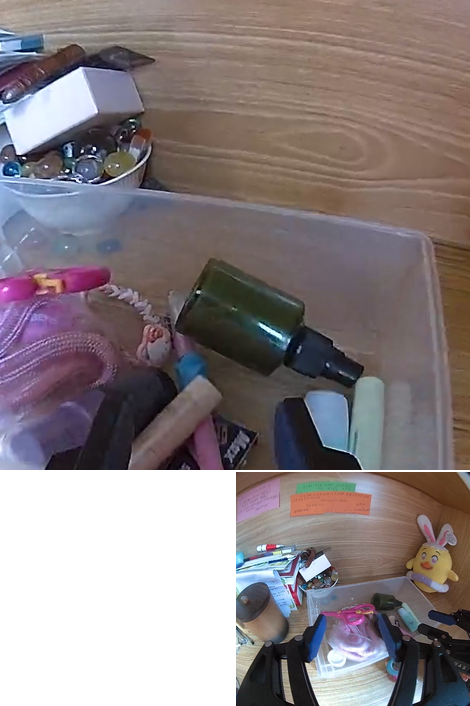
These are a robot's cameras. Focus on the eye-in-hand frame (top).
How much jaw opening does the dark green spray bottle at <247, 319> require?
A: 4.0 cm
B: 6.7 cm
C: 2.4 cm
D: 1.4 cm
A: 4.0 cm
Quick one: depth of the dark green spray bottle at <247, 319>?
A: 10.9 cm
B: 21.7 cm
B: 21.7 cm
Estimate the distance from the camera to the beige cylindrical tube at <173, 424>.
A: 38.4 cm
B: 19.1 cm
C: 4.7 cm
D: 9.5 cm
B: 19.1 cm
